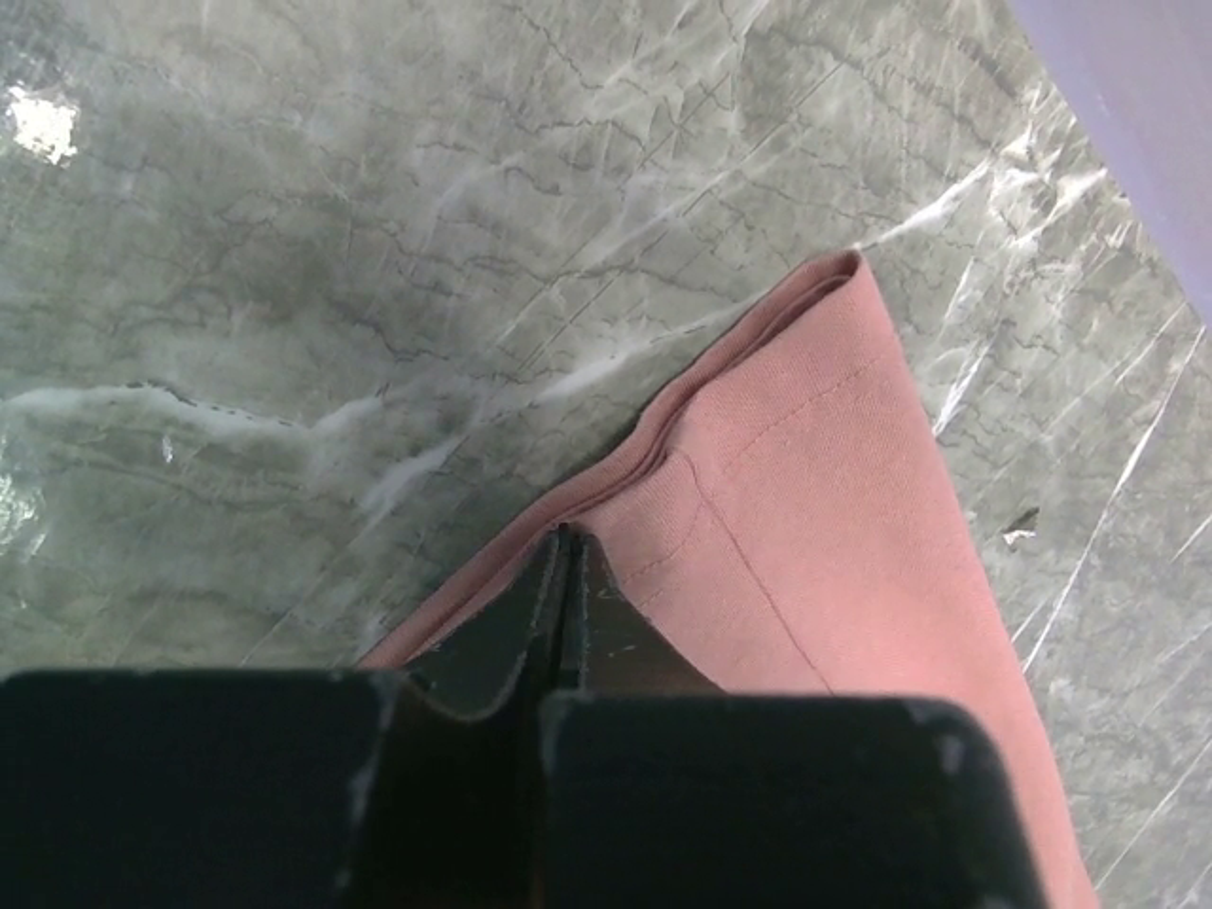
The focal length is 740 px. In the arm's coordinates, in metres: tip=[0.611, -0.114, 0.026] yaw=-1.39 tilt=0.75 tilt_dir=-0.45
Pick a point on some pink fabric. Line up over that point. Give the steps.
Pink fabric: pixel (771, 516)
Where the gripper would land: (560, 536)
Gap right in the picture ≈ 0.053 m
Gap up in the picture ≈ -0.004 m
Picture right, in the arm's axes = (cos(yaw), sin(yaw)) = (cos(-1.39), sin(-1.39)) = (0.180, -0.984)
Picture up, in the arm's axes = (-sin(yaw), cos(yaw)) = (0.984, 0.180)
Move = gap right · picture right + gap up · picture up = 0.053 · (0.180, -0.984) + (-0.004) · (0.984, 0.180) = (0.006, -0.053) m
Goal = tip + move = (0.611, -0.114) + (0.006, -0.053) = (0.617, -0.167) m
Length of the move = √(0.006² + (-0.053)²) = 0.053 m
Lined up to begin with (within 0.02 m)? 0.053 ≥ 0.02, so no
